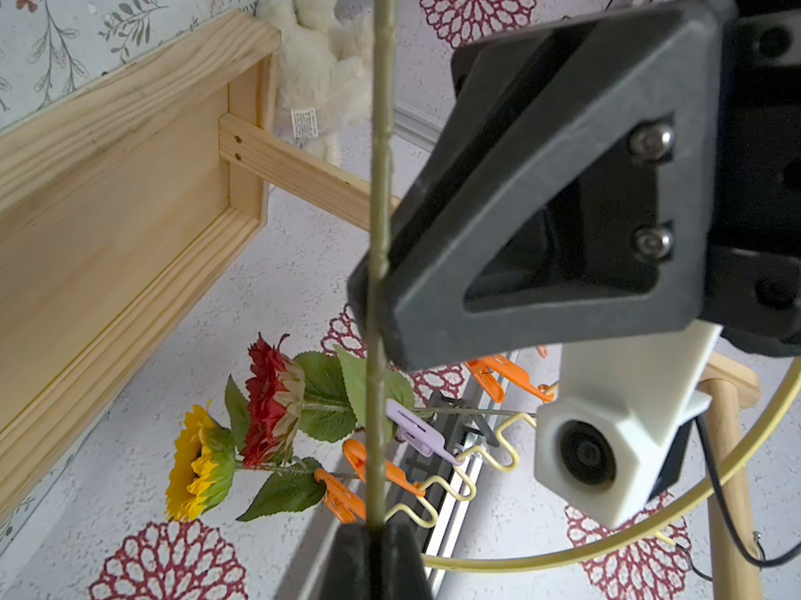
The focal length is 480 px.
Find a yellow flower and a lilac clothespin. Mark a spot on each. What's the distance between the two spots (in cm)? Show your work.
Yellow flower: at (205, 455), depth ~ 42.6 cm
Lilac clothespin: at (415, 431), depth ~ 43.1 cm
Difference across the image ~ 18.8 cm
Depth difference = 43.1 - 42.6 = 0.5 cm
Distance = sqrt(difference across the image**2 + depth difference**2) = sqrt(18.8**2 + 0.5**2) = 18.8 cm
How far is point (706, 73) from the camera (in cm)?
9.8
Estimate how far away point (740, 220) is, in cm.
11.1
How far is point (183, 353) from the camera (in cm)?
66.6
